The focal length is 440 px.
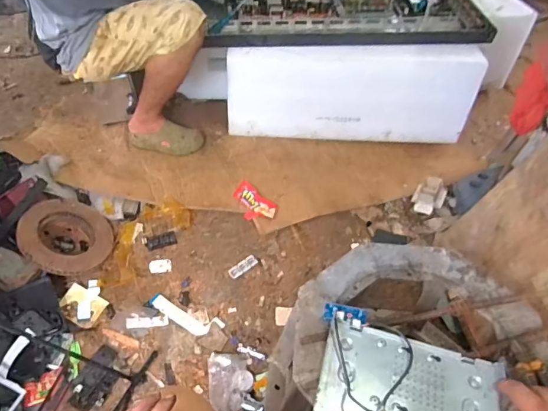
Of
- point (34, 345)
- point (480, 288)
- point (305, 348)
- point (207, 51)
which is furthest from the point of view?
point (207, 51)

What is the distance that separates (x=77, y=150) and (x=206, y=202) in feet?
1.763

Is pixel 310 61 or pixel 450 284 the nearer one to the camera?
pixel 450 284

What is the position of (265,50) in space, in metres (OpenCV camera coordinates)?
(-0.033, -0.499, 1.443)

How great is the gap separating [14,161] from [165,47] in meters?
0.578

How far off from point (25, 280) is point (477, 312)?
3.449 ft

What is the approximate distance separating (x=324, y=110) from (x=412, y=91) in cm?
29.8

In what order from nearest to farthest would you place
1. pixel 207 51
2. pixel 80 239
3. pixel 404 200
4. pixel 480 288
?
pixel 480 288 → pixel 80 239 → pixel 404 200 → pixel 207 51

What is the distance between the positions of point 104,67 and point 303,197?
0.742m

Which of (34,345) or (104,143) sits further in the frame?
(104,143)

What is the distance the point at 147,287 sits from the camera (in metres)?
1.173

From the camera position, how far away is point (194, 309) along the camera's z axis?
45.11 inches

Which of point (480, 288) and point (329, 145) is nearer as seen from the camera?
point (480, 288)

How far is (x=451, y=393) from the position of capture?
0.664 metres

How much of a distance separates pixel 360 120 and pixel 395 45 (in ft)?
0.874

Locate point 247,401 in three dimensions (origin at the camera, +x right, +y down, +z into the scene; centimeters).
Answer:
(-6.1, 44.8, 98.8)

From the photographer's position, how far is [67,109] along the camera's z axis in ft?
5.411

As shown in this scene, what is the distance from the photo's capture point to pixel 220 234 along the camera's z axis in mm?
1311

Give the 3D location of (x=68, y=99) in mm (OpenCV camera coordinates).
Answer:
(-812, -417, 1689)

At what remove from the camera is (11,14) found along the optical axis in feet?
7.692

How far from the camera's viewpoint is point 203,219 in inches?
52.17

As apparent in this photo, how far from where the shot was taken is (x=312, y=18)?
1.516 meters

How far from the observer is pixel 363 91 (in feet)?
5.144
